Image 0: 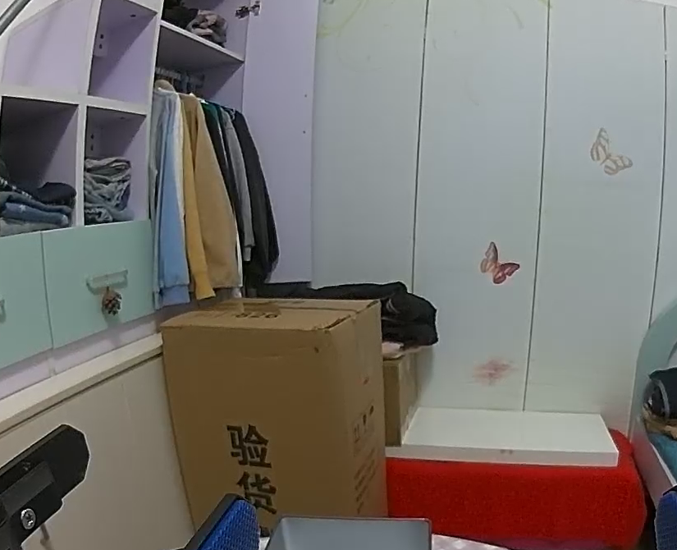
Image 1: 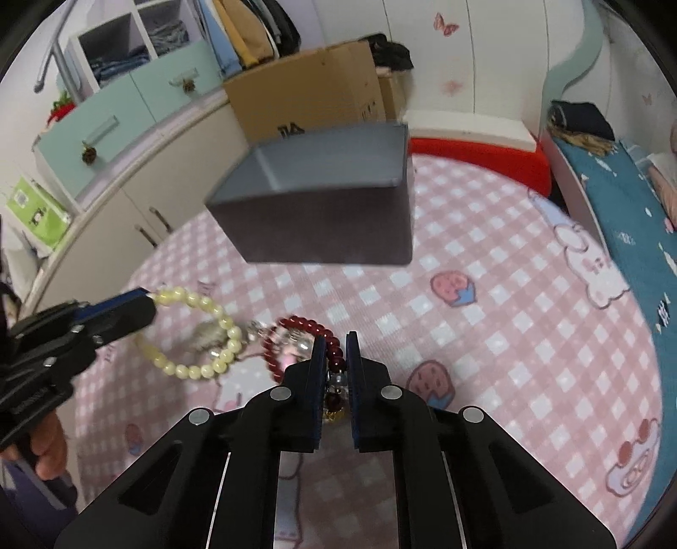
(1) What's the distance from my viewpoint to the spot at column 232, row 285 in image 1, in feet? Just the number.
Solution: 0.7
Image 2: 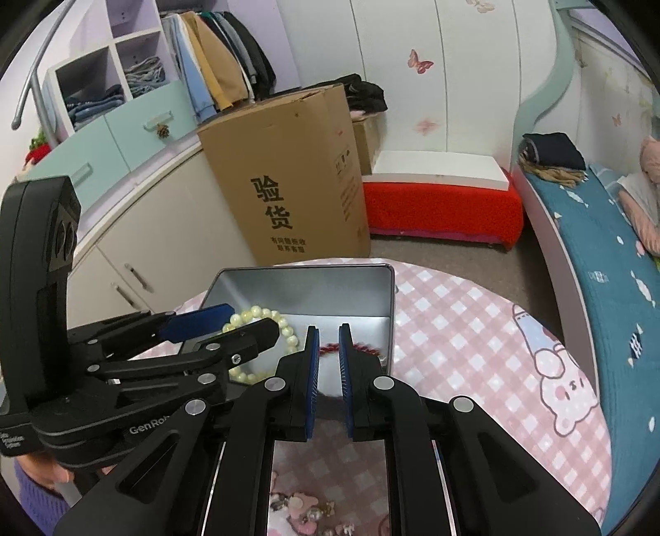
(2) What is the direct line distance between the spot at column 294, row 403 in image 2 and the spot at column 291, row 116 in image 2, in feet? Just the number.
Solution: 2.3
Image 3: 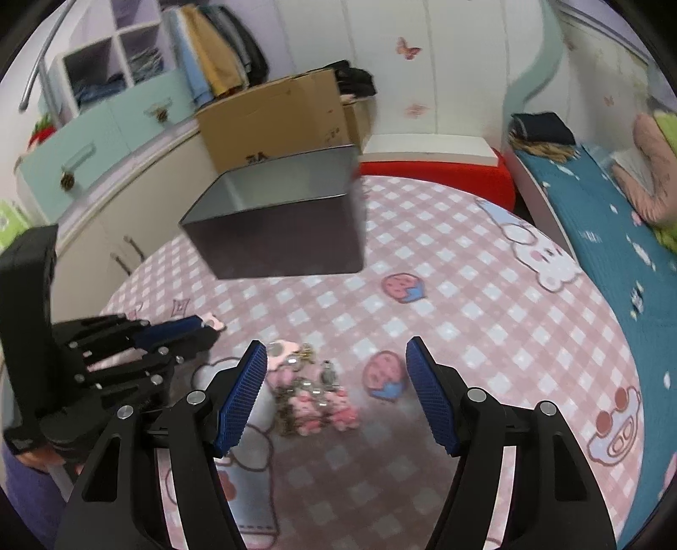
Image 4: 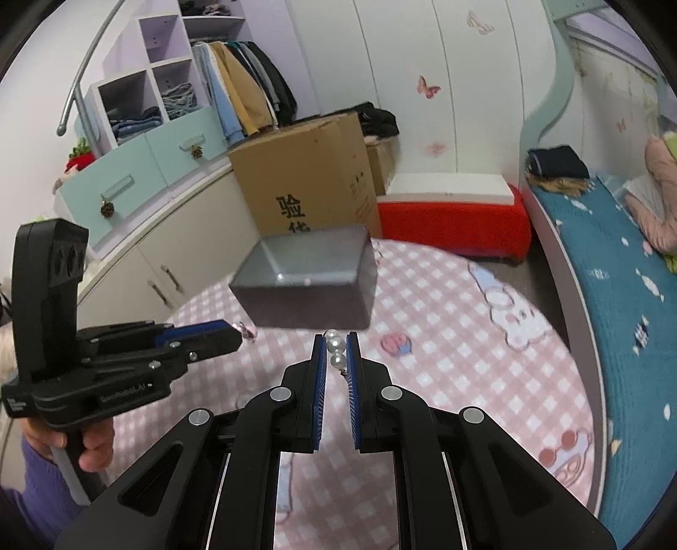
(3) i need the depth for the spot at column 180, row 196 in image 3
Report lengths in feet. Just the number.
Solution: 2.6
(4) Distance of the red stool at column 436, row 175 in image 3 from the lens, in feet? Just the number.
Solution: 3.5
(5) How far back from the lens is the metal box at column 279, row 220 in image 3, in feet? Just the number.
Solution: 0.6
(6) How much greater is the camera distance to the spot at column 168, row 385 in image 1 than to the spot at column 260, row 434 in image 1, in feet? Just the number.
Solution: 0.3
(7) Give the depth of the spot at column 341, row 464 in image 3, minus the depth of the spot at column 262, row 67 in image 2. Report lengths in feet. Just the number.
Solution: -2.6
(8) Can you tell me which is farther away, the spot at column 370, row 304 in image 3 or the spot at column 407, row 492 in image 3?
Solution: spot at column 370, row 304 in image 3
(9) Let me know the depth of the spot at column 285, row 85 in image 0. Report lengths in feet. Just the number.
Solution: 5.5
